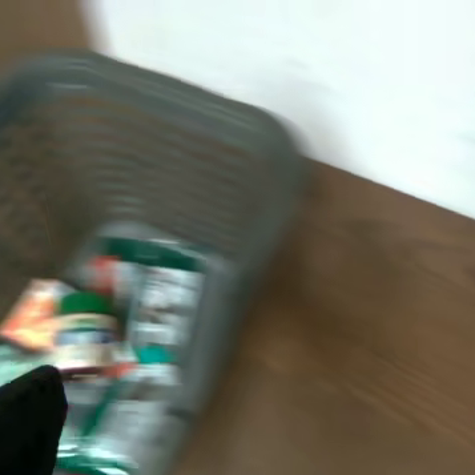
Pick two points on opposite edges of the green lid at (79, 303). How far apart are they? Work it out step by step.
Real span ≈ 5.5 cm
Edge pixels: (60, 303), (109, 303)
Span in pixels = 109 - 60 = 49 px
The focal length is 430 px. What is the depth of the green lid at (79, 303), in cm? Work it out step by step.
Depth = focal length * real span / span in pixels = 430 * 5.5 / 49 = 48.3 cm
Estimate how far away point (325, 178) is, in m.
0.725
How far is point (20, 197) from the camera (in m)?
0.461
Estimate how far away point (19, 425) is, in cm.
7.9
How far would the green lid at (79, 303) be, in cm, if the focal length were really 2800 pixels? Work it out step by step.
Depth = focal length * real span / span in pixels = 2800 * 5.5 / 49 = 314.3 cm
